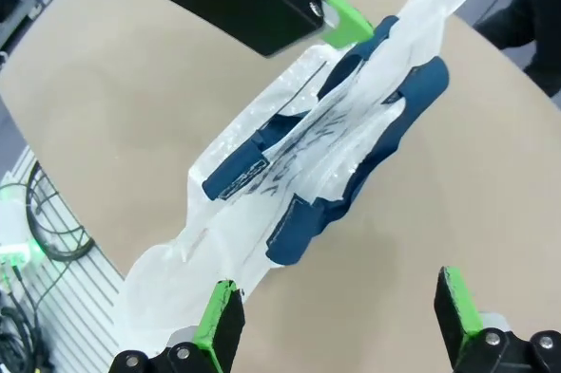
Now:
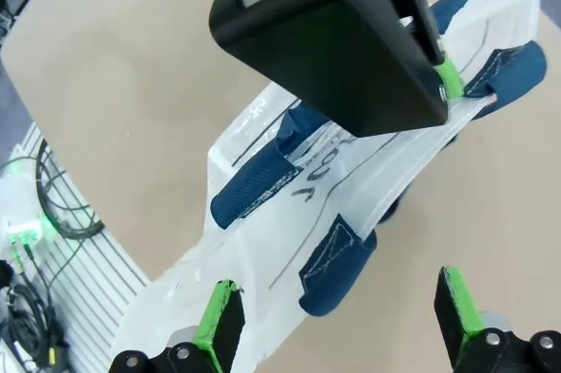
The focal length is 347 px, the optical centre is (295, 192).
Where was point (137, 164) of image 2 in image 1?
[126, 184]
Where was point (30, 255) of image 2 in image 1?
[19, 277]
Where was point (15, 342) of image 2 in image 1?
[1, 364]
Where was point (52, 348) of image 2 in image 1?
[38, 369]
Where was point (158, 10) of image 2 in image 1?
[145, 48]
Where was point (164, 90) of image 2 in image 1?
[150, 118]
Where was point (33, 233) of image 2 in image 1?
[22, 255]
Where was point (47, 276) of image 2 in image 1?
[33, 298]
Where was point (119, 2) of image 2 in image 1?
[110, 39]
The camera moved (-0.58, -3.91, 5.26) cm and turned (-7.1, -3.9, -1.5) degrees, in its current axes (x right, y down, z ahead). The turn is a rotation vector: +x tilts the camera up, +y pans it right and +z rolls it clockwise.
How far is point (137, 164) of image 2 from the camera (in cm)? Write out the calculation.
Same point in image 1: (126, 184)
Lens distortion: too large to triangulate
Depth by eye: about 41.7 cm
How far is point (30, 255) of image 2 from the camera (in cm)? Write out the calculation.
Same point in image 1: (19, 277)
Lens distortion: too large to triangulate
Depth by eye: about 58.6 cm
